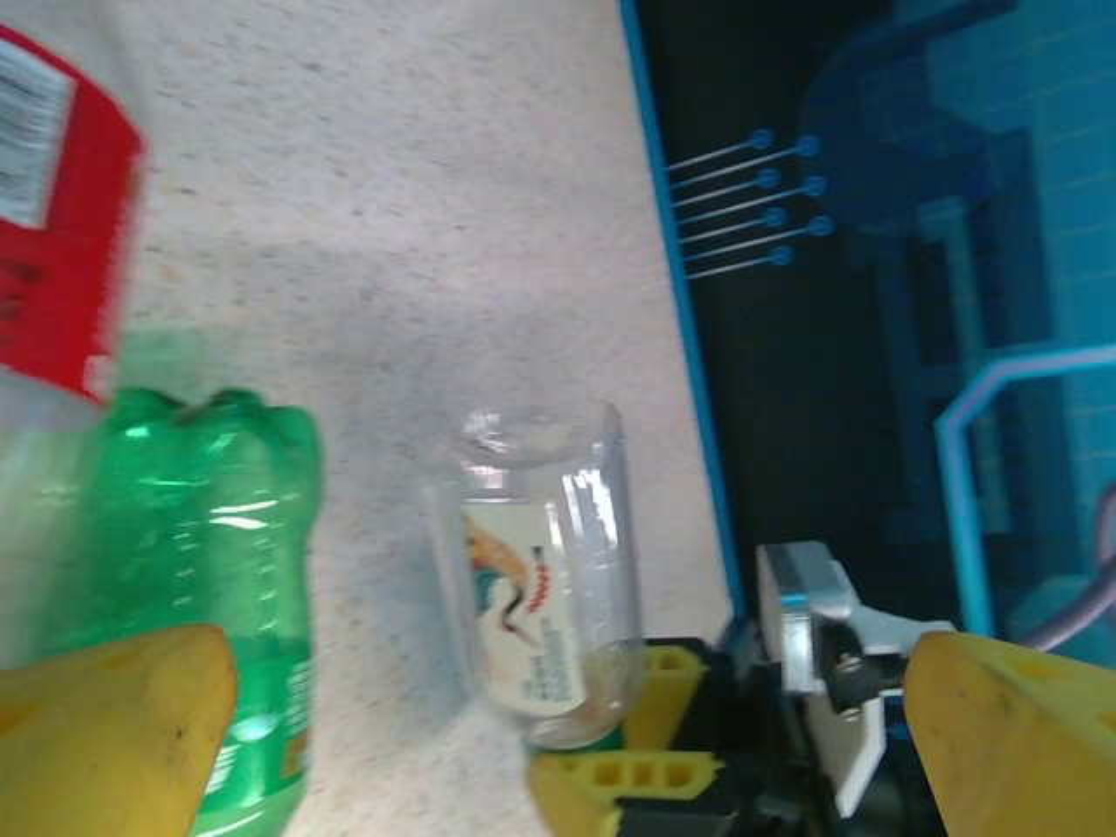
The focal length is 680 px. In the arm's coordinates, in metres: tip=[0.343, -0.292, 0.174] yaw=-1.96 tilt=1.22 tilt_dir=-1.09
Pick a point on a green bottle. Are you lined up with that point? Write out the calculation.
Green bottle: pixel (194, 578)
Where the gripper would land if lowered straight down: (15, 651)
Gap right in the picture ~ 0.012 m
Gap up in the picture ~ 0.017 m
Picture right, in the arm's axes = (cos(yaw), sin(yaw)) = (cos(-1.96), sin(-1.96)) = (-0.379, -0.925)
Picture up, in the arm's axes = (-sin(yaw), cos(yaw)) = (0.925, -0.379)
Move = gap right * picture right + gap up * picture up = 0.012 * (-0.379, -0.925) + 0.017 * (0.925, -0.379) = (0.011, -0.018) m
Goal = tip + move = (0.343, -0.292) + (0.011, -0.018) = (0.354, -0.310) m
Distance to move = sqrt(0.011**2 + (-0.018)**2) = 0.021 m
Lined up (within 0.02 m)? 0.021 >= 0.02, so no
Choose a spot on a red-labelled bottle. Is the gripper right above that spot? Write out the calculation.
Red-labelled bottle: pixel (53, 229)
Where the gripper would land if lowered straight down: (15, 651)
Gap right in the picture ~ -0.041 m (as if seen from straight overhead; perspective puts the point's pixel right of the landing spot)
Gap up in the picture ~ 0.076 m
Picture right, in the arm's axes = (cos(yaw), sin(yaw)) = (cos(-1.96), sin(-1.96)) = (-0.379, -0.925)
Picture up, in the arm's axes = (-sin(yaw), cos(yaw)) = (0.925, -0.379)
Move = gap right * picture right + gap up * picture up = -0.041 * (-0.379, -0.925) + 0.076 * (0.925, -0.379) = (0.086, 0.009) m
Goal = tip + move = (0.343, -0.292) + (0.086, 0.009) = (0.429, -0.283) m
Distance to move = sqrt(0.086**2 + 0.009**2) = 0.086 m
Lined up (within 0.02 m)? 0.086 >= 0.02, so no
